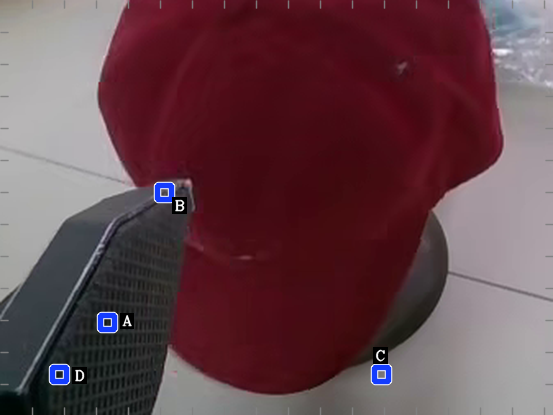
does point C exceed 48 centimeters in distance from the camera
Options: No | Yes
No
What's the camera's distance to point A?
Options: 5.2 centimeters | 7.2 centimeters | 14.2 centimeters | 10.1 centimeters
7.2 centimeters
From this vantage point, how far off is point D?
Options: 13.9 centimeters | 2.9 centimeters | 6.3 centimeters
6.3 centimeters
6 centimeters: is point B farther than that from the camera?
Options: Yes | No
Yes
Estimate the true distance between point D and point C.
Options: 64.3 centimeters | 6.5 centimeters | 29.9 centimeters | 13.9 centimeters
29.9 centimeters
